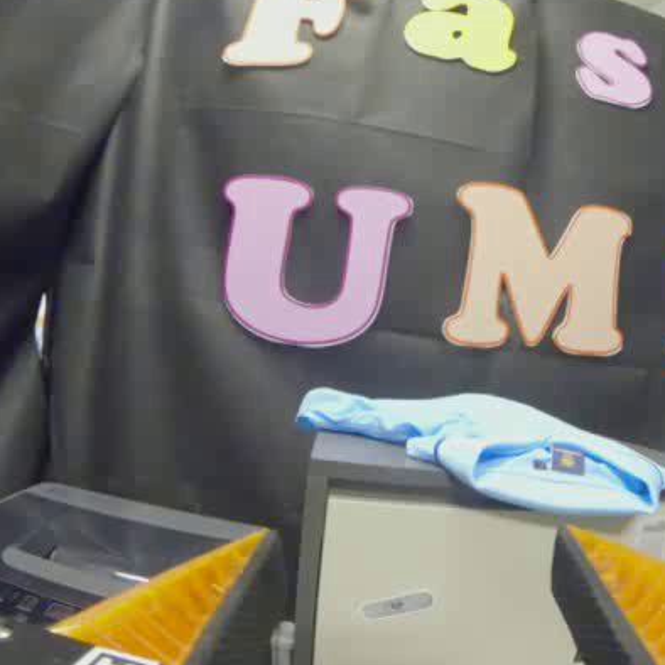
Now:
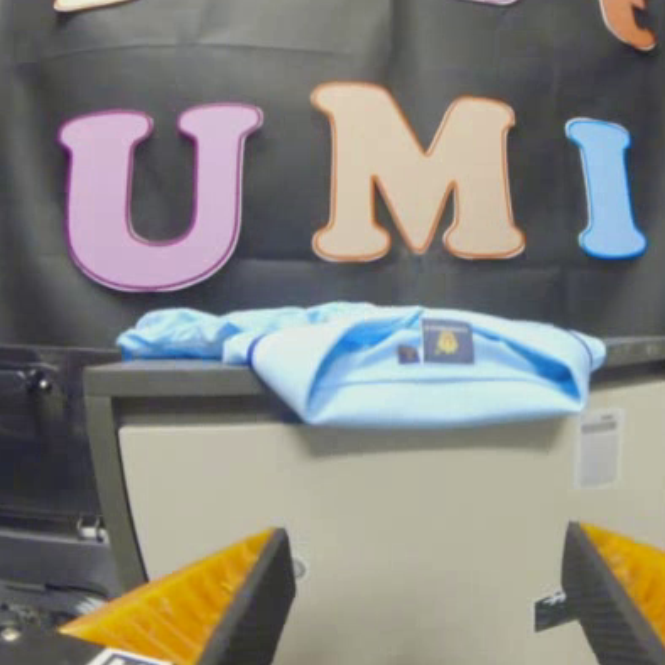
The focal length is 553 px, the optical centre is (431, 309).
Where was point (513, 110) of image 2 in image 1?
[632, 220]
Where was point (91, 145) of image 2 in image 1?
[255, 207]
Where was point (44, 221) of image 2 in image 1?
[201, 264]
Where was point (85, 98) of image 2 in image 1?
[250, 158]
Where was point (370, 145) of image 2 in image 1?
[503, 245]
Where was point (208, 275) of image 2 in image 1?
[347, 340]
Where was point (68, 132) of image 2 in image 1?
[233, 189]
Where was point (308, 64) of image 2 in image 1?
[456, 157]
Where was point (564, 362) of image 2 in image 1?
[644, 480]
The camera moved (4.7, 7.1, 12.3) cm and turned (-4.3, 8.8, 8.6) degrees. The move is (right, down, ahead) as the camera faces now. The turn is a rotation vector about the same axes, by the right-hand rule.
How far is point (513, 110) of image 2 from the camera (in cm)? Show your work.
Same point in image 1: (632, 220)
Lens distortion: too large to triangulate
Depth ≈ 85.7 cm
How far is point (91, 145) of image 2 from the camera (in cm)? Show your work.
Same point in image 1: (255, 207)
Lens distortion: too large to triangulate
Depth ≈ 65.6 cm
